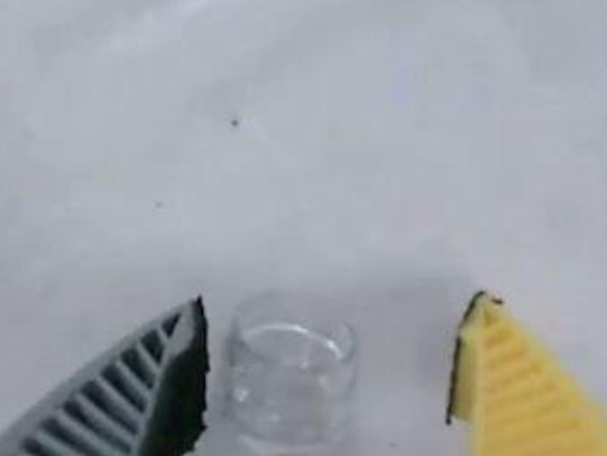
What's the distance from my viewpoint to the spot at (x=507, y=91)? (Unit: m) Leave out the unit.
0.127

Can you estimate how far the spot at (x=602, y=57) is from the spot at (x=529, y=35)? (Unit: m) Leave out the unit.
0.011

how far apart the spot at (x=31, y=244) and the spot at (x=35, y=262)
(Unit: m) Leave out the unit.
0.004

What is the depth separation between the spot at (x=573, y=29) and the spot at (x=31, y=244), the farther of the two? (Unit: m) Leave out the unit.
0.030

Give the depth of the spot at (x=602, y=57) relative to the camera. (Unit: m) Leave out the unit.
0.122

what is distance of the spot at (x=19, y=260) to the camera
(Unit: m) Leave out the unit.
0.152

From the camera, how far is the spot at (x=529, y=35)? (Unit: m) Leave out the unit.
0.123

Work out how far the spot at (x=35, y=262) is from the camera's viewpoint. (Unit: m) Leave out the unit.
0.152

